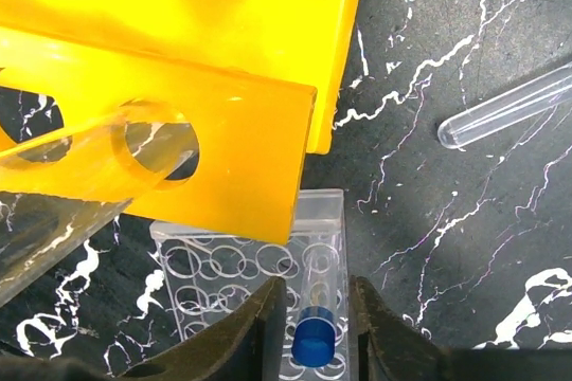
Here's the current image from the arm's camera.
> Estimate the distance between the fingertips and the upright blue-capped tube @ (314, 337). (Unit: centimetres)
2.0
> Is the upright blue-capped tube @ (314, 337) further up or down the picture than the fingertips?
down
